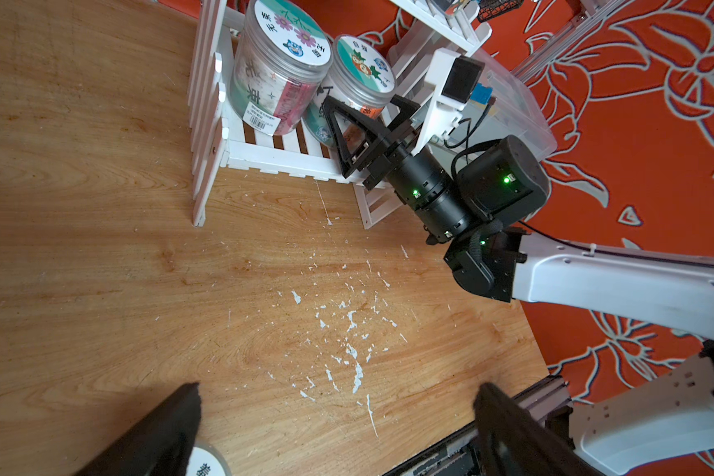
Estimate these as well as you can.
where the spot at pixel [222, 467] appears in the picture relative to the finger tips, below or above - Below
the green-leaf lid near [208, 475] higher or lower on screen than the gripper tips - Lower
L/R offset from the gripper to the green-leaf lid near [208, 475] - 9.4cm left
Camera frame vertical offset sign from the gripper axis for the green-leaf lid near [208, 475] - Down
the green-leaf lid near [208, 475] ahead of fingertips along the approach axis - 4.6cm
